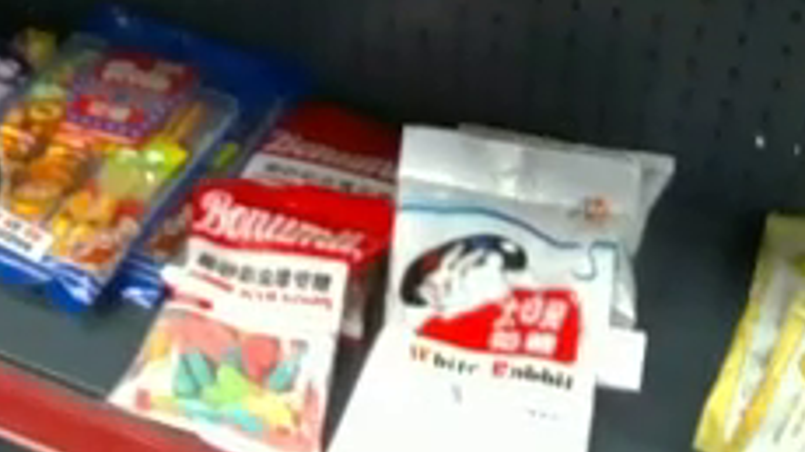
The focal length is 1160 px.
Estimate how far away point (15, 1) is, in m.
0.91
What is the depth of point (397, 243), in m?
0.67
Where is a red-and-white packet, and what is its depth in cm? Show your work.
Location: (232, 366)
Opposite edges: (212, 441), (297, 185)
Apparent size = sqrt((297 - 212)^2 + (441 - 185)^2) = 270 px
Actual size ≈ 16.3 cm
Distance from the camera = focal length * actual size / apparent size = 1160 * 16.3 / 270 = 70.0 cm
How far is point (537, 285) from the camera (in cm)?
64.2
